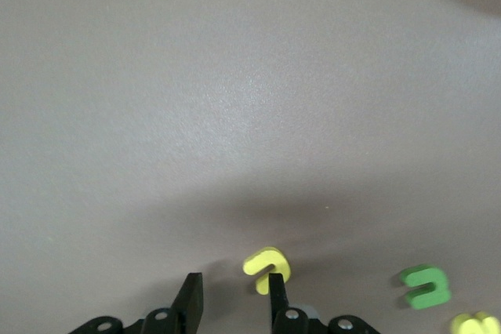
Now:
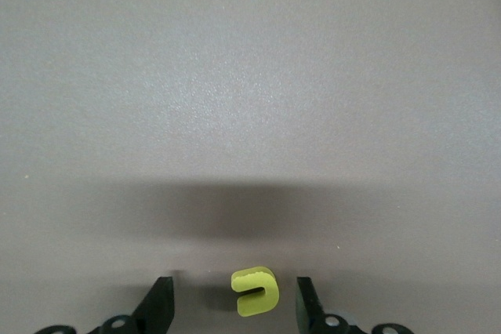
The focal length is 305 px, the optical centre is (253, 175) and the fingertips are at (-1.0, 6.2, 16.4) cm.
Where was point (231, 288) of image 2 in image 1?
[245, 272]
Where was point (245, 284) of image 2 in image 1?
[256, 266]
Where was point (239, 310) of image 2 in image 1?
[259, 289]
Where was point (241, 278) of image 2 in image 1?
[250, 262]
